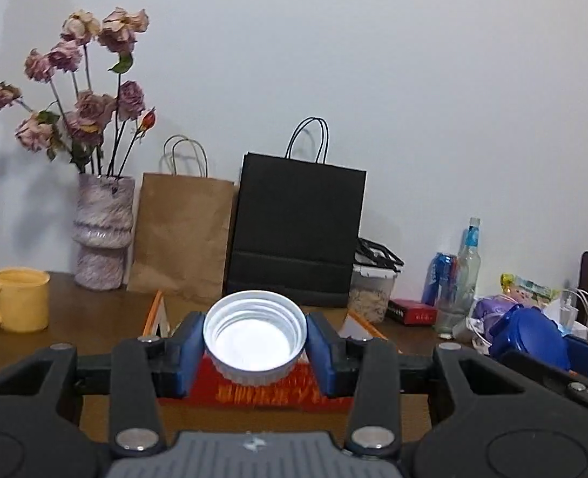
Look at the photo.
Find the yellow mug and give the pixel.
[16, 300]
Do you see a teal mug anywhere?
Nope.
